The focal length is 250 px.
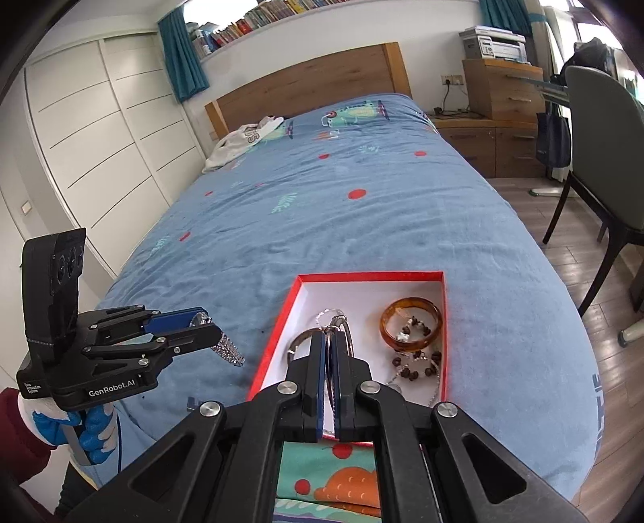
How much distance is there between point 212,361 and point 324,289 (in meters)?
0.206

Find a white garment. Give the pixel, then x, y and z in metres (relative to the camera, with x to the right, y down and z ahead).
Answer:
(242, 141), at (-0.552, -0.857, 1.366)

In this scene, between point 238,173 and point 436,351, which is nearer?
point 436,351

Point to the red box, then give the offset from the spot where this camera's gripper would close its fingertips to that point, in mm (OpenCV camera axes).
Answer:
[370, 276], offset (55, -34, 190)

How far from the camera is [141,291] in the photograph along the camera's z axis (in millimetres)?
561

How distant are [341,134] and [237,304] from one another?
998 millimetres

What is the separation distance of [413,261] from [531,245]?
226mm

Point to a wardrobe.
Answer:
(101,141)

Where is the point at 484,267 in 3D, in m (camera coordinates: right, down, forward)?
(0.223, -0.010, 0.303)

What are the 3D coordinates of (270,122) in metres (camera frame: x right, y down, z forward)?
(-0.370, -0.972, 1.348)

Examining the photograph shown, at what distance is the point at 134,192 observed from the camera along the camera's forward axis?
1201mm

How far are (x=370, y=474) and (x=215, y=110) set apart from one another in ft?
7.462

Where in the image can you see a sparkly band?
(230, 351)

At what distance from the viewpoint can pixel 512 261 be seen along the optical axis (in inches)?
11.65

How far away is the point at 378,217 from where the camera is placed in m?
0.461

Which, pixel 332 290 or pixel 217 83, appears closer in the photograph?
pixel 332 290

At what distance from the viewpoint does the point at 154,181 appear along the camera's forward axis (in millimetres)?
1370

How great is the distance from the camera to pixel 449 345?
0.248 meters

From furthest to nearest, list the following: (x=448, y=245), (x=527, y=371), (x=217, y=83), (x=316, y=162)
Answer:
(x=217, y=83) → (x=316, y=162) → (x=448, y=245) → (x=527, y=371)

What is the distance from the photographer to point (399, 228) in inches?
16.47

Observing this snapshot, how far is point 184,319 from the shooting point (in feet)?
0.601
